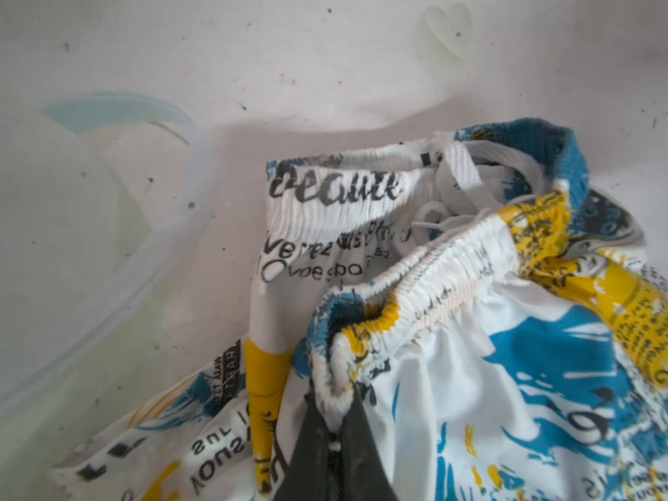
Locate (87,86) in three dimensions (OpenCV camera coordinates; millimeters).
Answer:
(-106, -66, 120)

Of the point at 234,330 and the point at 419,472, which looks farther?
the point at 234,330

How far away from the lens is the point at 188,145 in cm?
12.8

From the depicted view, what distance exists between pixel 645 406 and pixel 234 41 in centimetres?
23.2

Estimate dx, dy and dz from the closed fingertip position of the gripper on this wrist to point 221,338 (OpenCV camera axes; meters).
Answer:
(-0.050, -0.011, 0.032)

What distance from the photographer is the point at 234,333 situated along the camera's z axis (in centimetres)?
12.9

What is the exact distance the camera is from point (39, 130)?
115mm

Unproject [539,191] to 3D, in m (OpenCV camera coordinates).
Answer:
(0.078, -0.021, 0.106)

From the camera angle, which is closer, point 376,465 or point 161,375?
point 376,465

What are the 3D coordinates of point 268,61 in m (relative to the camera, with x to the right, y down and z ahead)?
(-0.033, -0.089, 0.139)

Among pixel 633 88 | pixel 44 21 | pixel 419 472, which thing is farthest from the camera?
pixel 633 88

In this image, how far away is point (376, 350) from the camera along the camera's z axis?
9.2 cm

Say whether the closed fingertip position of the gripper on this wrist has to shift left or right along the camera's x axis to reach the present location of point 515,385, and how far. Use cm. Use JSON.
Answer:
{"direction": "right", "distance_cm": 6.8}

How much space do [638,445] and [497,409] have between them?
0.065 metres

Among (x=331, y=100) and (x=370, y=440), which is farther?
(x=331, y=100)

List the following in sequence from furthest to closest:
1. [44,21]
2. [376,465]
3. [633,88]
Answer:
[633,88]
[44,21]
[376,465]

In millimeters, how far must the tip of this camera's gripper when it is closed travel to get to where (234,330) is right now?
58

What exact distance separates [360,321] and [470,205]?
6.2 centimetres

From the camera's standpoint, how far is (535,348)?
0.106 m

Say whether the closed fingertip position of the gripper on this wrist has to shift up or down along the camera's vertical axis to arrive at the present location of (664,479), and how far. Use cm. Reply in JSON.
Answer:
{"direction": "down", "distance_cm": 3.9}

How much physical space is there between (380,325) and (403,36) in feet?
0.513

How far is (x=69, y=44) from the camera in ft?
0.389

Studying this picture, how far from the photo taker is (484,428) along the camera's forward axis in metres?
0.106

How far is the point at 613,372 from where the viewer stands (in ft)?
0.328

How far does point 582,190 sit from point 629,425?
0.089 meters

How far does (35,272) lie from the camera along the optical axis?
0.368ft

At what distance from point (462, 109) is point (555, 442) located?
0.158 m
